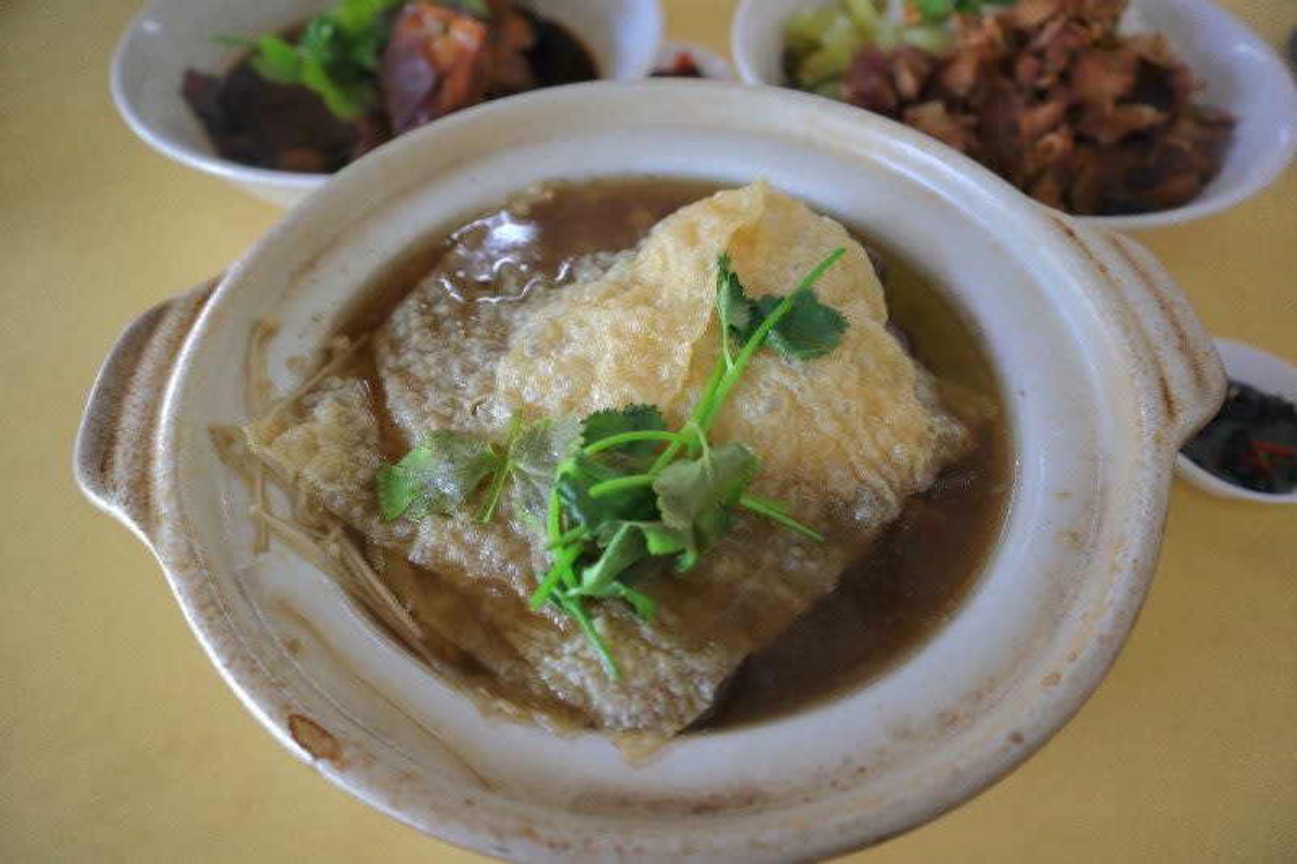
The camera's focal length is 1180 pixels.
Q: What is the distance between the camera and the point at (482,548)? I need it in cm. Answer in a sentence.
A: I'd estimate 27.8 cm.
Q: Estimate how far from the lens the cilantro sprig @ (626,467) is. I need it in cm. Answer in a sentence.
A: I'd estimate 26.3 cm.
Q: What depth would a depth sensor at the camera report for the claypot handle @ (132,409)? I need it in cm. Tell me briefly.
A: Approximately 27.6 cm.
